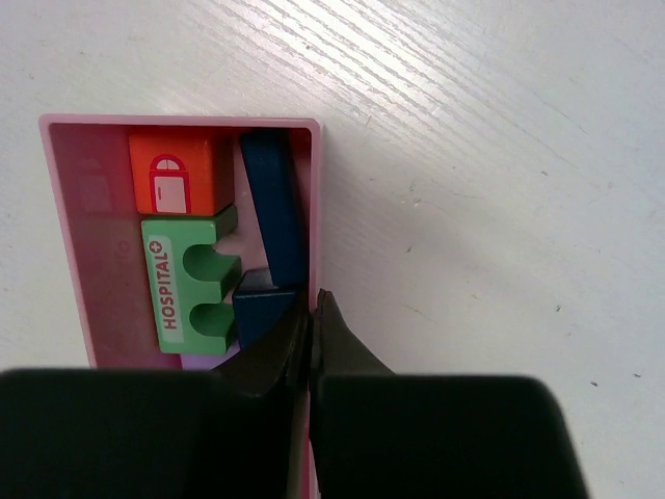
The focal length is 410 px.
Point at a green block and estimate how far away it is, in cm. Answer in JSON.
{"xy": [190, 276], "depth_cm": 15.8}
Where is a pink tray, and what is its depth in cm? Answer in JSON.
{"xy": [86, 150], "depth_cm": 12.3}
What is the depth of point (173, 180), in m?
0.145
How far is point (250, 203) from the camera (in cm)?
17.5
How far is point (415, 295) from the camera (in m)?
0.198
